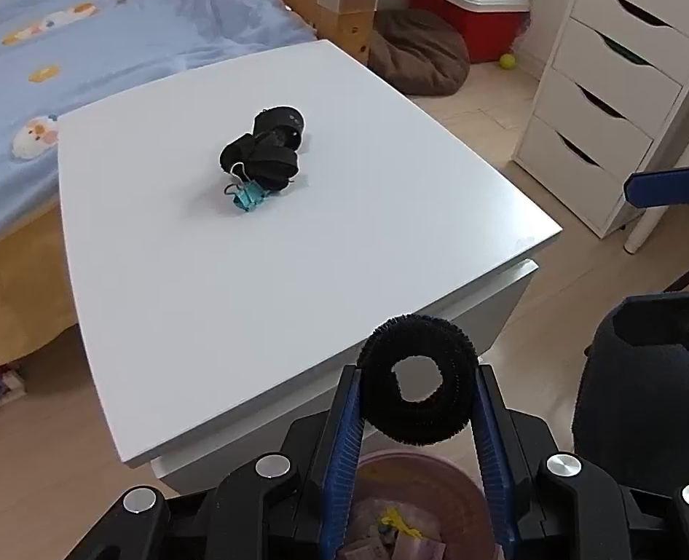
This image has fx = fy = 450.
What's the depth to the white table at x=282, y=245? Give it in metres. A rough figure will do. Format: JSON Answer: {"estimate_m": 0.30}
Checking: how far is the spot at x=556, y=84 from my camera right now? Give it in metres. A rough figure will do. Format: JSON Answer: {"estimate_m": 0.94}
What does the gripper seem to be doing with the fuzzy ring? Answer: Holding it above a bin
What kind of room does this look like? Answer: A bedroom
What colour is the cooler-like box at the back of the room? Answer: It is red with a white top.
